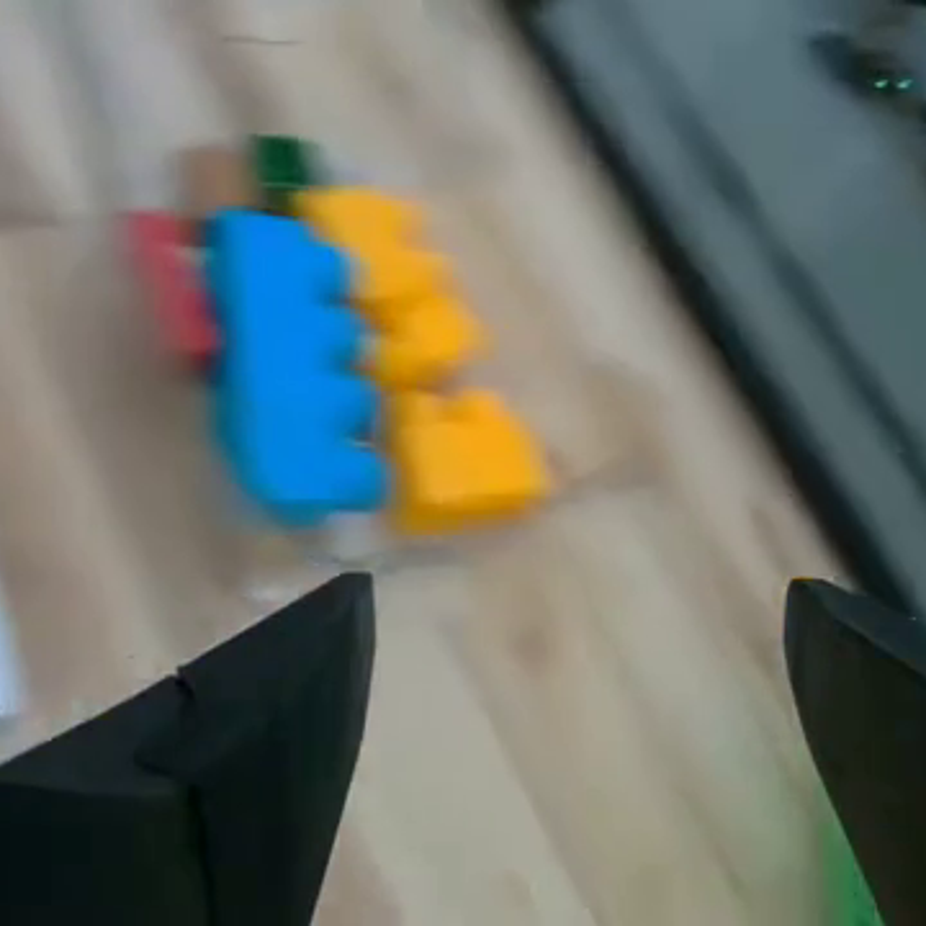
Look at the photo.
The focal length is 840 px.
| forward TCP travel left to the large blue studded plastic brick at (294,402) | 0.211 m |
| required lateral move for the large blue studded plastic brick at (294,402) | left |
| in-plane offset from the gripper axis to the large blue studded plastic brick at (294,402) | 0.091 m left / 0.034 m down |
